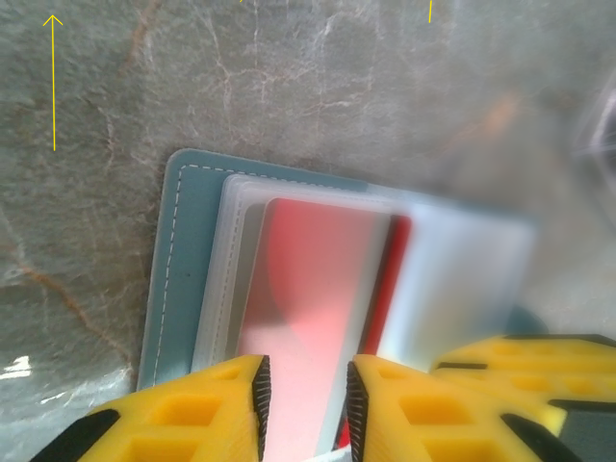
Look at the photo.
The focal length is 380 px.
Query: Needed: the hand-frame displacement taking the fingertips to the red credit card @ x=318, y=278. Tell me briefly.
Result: Approximately 0.003 m right, 0.010 m up and 0.027 m forward.
